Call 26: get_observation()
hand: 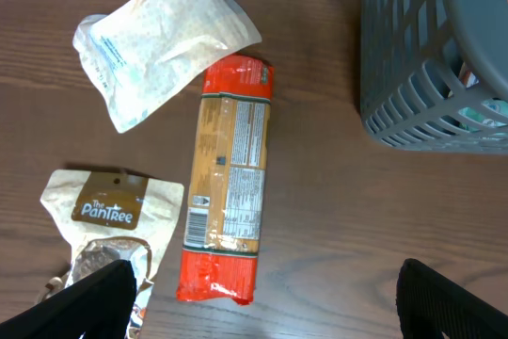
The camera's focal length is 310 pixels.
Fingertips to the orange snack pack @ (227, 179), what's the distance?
259 mm.
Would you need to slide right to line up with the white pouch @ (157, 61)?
No.
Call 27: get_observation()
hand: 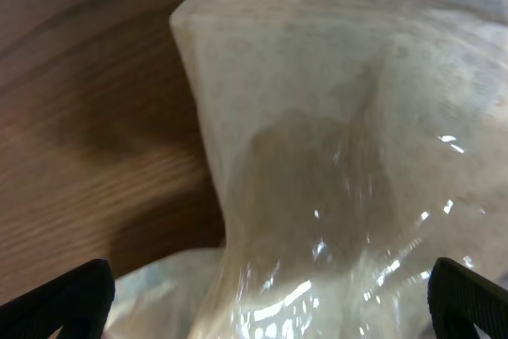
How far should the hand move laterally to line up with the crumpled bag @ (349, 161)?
Right by 42 mm.
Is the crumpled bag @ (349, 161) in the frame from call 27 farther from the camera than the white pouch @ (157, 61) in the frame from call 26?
No.
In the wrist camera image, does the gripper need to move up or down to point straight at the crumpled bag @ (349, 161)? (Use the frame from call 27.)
Up.
